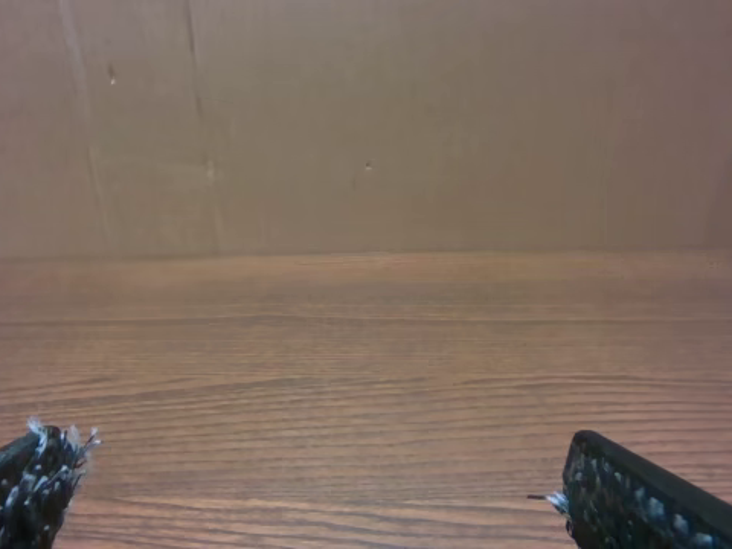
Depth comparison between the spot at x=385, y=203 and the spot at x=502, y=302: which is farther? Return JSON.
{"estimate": "spot at x=385, y=203"}
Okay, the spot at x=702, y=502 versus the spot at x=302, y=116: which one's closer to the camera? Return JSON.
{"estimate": "spot at x=702, y=502"}
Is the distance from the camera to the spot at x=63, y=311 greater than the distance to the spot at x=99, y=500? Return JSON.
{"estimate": true}
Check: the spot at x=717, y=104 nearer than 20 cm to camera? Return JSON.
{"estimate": false}
